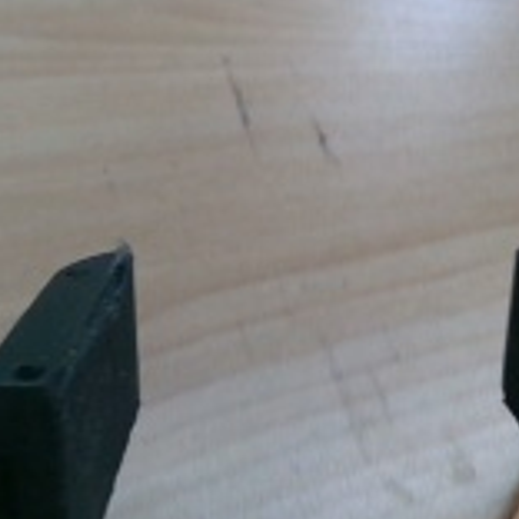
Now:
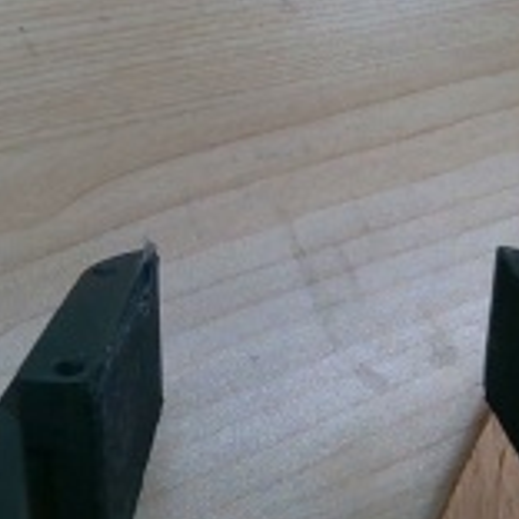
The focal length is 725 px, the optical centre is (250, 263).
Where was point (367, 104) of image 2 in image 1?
[399, 247]
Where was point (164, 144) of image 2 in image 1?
[222, 274]
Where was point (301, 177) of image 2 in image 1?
[340, 309]
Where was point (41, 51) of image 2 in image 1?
[120, 189]
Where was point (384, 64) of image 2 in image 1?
[413, 213]
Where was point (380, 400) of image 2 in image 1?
[407, 513]
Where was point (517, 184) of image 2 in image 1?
out of view
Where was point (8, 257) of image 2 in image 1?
hidden
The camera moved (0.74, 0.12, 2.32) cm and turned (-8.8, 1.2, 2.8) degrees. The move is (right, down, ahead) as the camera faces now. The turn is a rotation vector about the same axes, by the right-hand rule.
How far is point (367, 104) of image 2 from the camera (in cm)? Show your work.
In image 1: (399, 247)
Lens distortion: small
Corrected for the turn = (399, 247) rotated by (8.8, -1.2, -2.8) degrees = (382, 128)
Parallax in y = 128 - 104 = 24 px
Pixels from centre = 128 - 263 = -135 px
Depth = (focal length * move down - pixels from centre * move ahead) / parallax = (725 * 0.12 - (-135) * 2.32) / 24 = (87 - (-313.2)) / 24 = 400.2 / 24 = 16.7 cm
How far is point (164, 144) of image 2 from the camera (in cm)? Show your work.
In image 1: (222, 274)
Lens distortion: small
Corrected for the turn = (222, 274) rotated by (8.8, -1.2, -2.8) degrees = (204, 164)
Parallax in x = 204 - 164 = 40 px
Pixels from centre = 204 - 250 = -46 px
Depth = (focal length * move right - pixels from centre * move ahead) / parallax = (725 * 0.74 - (-46) * 2.32) / 40 = (536.5 - (-106.72)) / 40 = 643.22 / 40 = 16.1 cm
